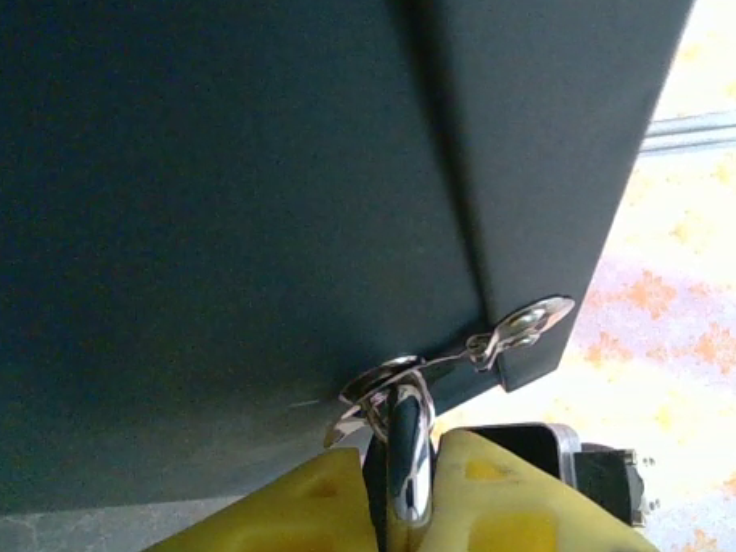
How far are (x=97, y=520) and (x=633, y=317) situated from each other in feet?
2.221

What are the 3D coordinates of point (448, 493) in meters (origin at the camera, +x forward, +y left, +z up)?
(0.077, -0.010, -0.026)

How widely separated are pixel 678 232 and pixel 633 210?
0.193ft

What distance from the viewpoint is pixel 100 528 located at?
0.532ft

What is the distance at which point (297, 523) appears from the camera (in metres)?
0.073

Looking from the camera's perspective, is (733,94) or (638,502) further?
(733,94)

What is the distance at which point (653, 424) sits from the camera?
0.683 metres

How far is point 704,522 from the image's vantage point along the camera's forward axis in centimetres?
64.1

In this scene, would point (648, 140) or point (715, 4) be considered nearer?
point (715, 4)

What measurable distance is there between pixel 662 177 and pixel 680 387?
0.849 feet

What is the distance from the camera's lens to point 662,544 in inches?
25.34

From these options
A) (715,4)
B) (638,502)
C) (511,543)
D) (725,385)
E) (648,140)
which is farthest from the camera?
(648,140)

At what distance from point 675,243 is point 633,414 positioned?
21.2 cm

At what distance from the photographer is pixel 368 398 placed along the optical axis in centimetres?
9.7

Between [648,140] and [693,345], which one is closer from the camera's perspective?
[693,345]

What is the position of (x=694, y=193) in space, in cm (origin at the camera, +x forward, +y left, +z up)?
(75.2, -40.1, 10.1)

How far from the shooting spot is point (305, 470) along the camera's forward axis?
0.085 metres

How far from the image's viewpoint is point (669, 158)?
0.772 meters

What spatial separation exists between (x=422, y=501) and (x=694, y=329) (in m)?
0.731

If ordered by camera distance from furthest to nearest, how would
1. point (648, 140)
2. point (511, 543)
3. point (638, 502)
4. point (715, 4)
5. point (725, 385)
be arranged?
1. point (648, 140)
2. point (725, 385)
3. point (715, 4)
4. point (638, 502)
5. point (511, 543)

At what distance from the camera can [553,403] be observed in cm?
71.4

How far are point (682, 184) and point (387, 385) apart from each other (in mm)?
778

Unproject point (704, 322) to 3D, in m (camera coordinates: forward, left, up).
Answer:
(0.704, -0.384, -0.053)
